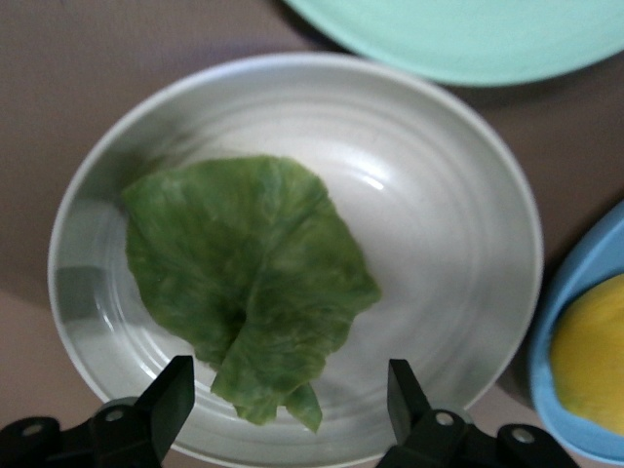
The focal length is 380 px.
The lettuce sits 0.156 meters from the camera.
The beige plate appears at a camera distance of 0.167 meters.
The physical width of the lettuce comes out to 0.090 meters.
